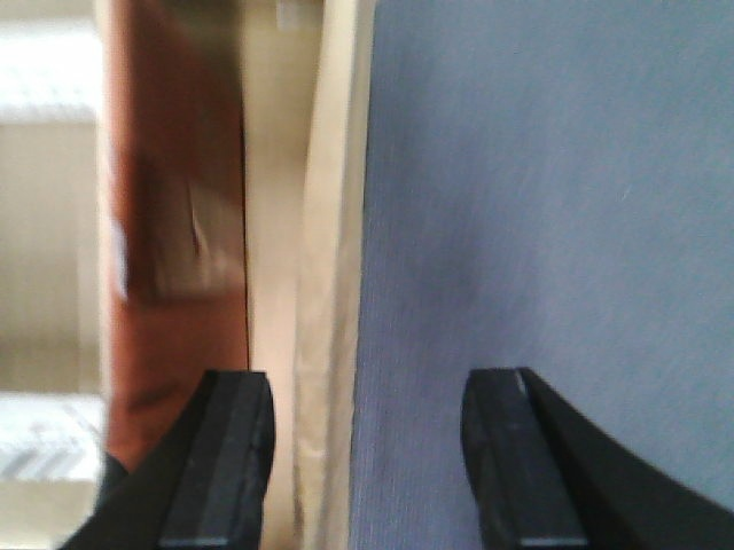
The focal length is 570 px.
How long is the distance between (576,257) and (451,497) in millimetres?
135

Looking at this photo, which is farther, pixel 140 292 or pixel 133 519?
pixel 140 292

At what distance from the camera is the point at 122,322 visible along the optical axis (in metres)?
0.137

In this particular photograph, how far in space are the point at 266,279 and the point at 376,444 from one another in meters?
0.102

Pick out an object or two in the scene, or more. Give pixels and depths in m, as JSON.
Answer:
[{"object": "box wall", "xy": [327, 288], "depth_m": 0.129}]

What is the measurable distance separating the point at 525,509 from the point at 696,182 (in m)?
0.270

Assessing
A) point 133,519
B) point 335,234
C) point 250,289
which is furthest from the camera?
point 250,289

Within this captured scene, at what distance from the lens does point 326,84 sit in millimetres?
131

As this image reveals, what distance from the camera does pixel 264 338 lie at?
0.273 metres

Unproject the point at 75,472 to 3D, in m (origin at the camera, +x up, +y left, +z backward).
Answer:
(-0.069, 0.093, -0.182)

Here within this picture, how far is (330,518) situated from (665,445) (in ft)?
0.628

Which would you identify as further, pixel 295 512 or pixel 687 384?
pixel 687 384

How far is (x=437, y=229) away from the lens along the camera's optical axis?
0.967 ft

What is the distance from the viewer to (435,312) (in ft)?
0.954

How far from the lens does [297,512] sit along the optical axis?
14.6cm

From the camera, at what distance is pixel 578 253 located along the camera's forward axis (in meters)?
0.288

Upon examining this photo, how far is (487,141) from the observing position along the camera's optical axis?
310 mm

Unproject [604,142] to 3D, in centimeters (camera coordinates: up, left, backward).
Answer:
(6.0, -12.6, -30.2)
